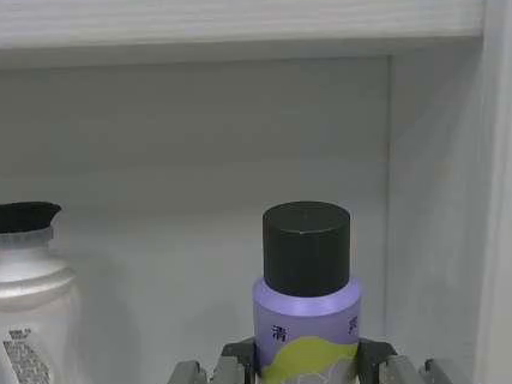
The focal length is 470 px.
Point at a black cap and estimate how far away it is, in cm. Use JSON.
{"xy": [10, 217], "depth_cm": 19.7}
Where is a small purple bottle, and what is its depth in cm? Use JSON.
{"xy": [306, 295], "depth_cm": 17.2}
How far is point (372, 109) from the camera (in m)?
0.271
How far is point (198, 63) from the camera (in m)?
0.246
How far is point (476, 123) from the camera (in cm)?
18.1
